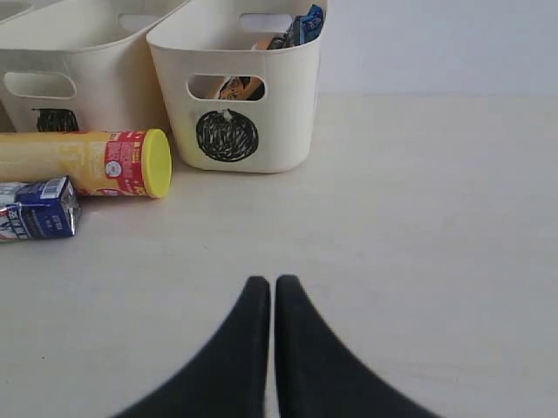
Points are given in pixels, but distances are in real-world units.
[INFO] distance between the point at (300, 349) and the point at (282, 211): 0.353 m
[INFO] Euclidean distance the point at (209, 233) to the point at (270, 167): 0.112 m
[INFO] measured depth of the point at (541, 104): 0.610 m
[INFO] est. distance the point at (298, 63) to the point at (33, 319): 0.312 m
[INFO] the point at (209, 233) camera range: 0.408 m
